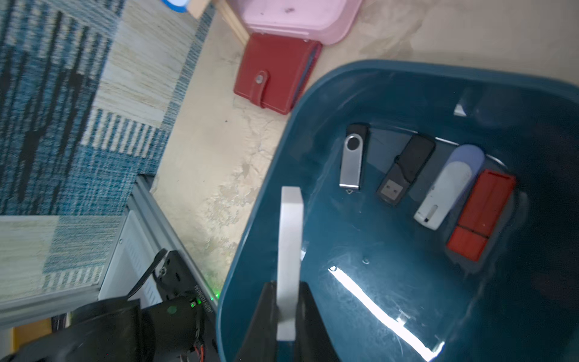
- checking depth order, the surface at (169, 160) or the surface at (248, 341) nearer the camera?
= surface at (248, 341)
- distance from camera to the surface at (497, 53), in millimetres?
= 144
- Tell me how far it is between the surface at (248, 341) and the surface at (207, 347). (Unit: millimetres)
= 265
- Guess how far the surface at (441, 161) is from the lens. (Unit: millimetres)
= 152
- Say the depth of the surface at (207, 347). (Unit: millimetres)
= 259
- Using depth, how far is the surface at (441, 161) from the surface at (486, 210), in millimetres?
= 40
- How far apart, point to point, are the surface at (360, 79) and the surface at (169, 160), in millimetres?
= 368
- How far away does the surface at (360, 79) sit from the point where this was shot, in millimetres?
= 142
